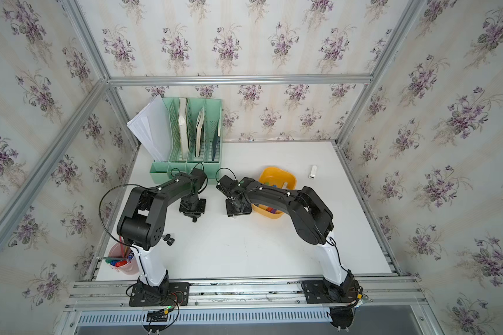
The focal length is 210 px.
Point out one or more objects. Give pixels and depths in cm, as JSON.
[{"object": "white usb drive", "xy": [228, 221], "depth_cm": 92.4}, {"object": "white usb drive", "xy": [193, 242], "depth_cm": 102.6}, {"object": "black binder clips", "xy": [170, 242], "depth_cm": 85.8}, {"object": "aluminium front rail", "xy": [221, 296], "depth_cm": 75.5}, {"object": "white paper stack", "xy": [153, 126], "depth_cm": 96.5}]
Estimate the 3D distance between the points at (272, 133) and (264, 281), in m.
0.78
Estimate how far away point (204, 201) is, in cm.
87.5
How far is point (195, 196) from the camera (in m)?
0.80
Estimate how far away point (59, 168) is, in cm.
72.1
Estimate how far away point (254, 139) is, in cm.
127.9
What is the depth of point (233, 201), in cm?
71.6
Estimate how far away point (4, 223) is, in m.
0.51
